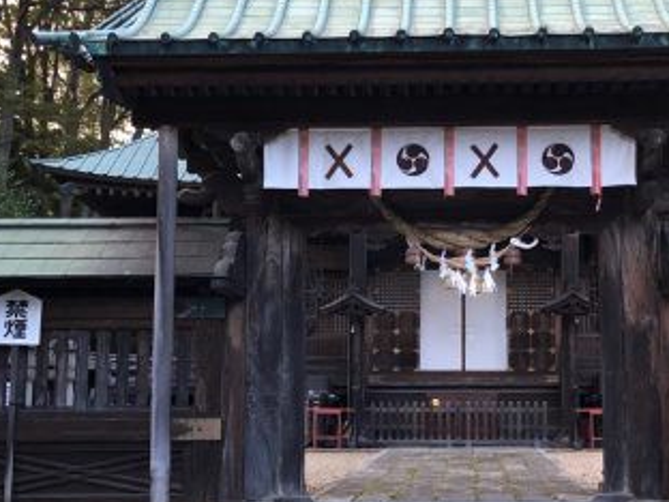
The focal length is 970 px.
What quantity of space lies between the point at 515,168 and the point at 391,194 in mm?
1604

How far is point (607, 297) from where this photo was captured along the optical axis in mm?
8993

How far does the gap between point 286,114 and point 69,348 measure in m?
3.13

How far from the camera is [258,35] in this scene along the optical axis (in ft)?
25.7

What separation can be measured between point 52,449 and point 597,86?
604 centimetres

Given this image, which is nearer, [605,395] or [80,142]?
[605,395]

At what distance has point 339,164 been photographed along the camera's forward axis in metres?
8.66

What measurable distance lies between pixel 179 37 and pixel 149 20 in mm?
721

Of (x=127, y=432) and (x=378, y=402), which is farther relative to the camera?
(x=378, y=402)

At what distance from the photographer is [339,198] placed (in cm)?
940

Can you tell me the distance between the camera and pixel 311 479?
14.2 meters

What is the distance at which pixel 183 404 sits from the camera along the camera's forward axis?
9.36 metres

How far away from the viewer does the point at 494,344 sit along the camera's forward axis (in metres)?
22.7

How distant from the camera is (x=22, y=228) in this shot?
10087 mm

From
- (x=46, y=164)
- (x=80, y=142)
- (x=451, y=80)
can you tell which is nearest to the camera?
(x=451, y=80)

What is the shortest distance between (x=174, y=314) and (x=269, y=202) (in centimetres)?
137

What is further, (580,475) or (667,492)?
(580,475)

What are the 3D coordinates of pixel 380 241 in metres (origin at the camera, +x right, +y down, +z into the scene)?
(1.09, -0.21, 22.17)

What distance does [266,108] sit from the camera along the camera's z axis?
8764 mm

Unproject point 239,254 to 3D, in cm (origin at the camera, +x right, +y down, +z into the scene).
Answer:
(-87, 3, 931)

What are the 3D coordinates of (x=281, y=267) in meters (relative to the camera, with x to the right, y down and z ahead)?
(-0.48, 0.16, 9.41)

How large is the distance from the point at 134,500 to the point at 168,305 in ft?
6.91

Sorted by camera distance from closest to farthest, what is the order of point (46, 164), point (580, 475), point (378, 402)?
1. point (580, 475)
2. point (46, 164)
3. point (378, 402)
